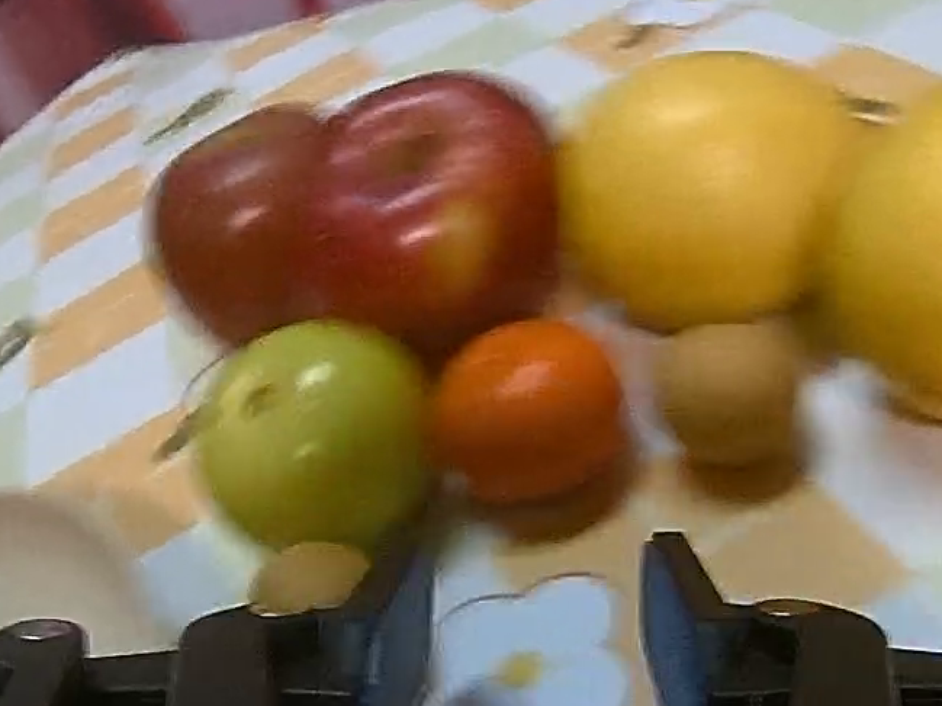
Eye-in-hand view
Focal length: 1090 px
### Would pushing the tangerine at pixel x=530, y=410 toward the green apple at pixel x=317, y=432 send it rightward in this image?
No

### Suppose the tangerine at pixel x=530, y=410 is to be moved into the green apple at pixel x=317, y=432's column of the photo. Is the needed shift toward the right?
No

